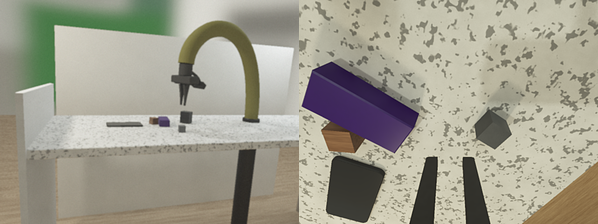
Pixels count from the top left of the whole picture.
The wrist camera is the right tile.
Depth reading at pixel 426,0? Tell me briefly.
Depth: 155 millimeters.
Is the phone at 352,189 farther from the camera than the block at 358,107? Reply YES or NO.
YES
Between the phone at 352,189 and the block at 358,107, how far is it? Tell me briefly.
Just about 180 millimeters.
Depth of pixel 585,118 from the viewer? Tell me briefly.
207 millimeters, roughly.
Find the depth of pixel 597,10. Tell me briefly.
About 152 millimeters.
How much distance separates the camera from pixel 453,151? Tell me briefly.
Its depth is about 244 millimeters.
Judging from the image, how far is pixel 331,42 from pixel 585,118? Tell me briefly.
Looks like 288 millimeters.
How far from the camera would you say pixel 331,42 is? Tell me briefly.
Looks like 177 millimeters.
